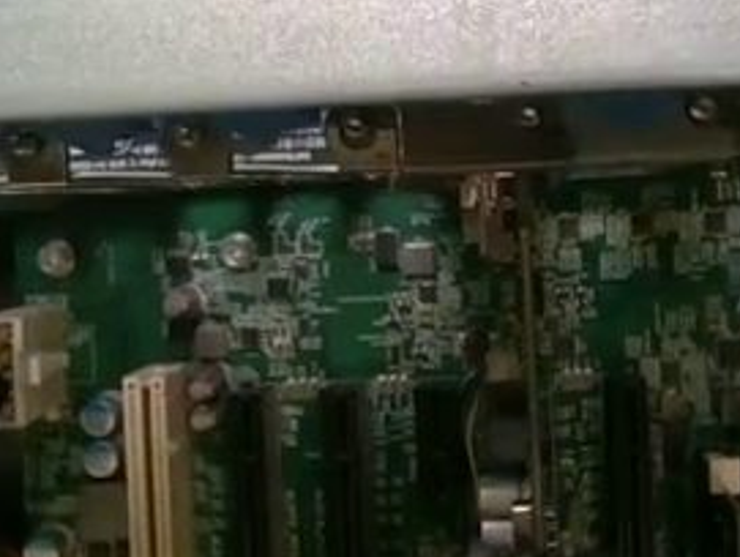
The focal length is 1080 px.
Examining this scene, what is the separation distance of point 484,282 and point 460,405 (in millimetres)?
27

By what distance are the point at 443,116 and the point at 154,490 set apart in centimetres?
14.2

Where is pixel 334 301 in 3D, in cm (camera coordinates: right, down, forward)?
(-0.7, 0.5, 24.5)

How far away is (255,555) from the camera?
24.6cm

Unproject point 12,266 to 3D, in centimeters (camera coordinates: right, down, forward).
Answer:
(-8.1, -0.3, 25.6)

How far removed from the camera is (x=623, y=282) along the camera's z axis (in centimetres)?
23.4

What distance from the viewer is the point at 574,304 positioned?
9.31 inches

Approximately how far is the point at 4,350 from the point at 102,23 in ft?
0.504

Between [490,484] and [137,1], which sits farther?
[490,484]

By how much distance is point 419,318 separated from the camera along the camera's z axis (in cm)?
24.2

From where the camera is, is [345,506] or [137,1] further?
[345,506]

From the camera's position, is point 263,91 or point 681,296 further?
point 681,296

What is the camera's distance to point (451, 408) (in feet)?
0.776

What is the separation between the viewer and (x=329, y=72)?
8.7 cm

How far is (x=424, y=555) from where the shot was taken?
0.807 ft

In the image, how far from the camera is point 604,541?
0.239 meters

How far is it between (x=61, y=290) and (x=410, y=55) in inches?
7.26
